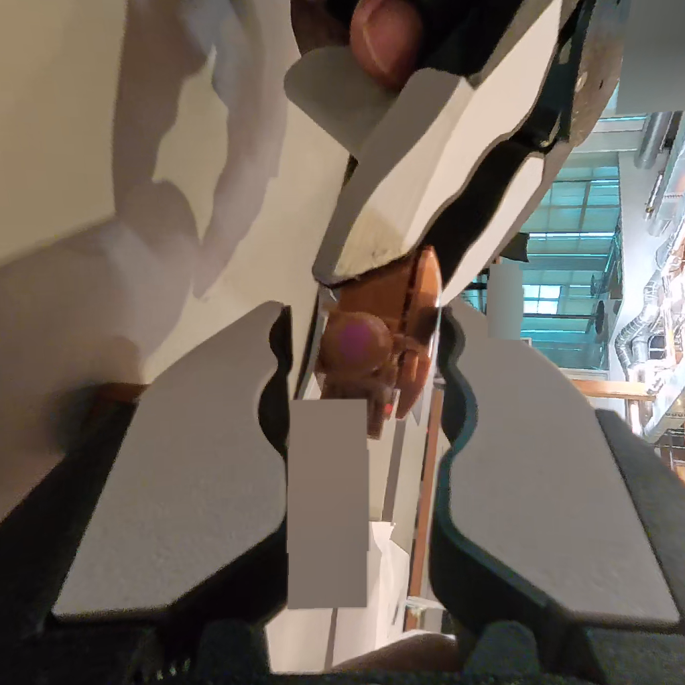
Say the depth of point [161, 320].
171 mm
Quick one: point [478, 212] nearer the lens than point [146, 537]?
No
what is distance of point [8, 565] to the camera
68 mm
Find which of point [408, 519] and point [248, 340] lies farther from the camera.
Point [408, 519]
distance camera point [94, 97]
141 mm
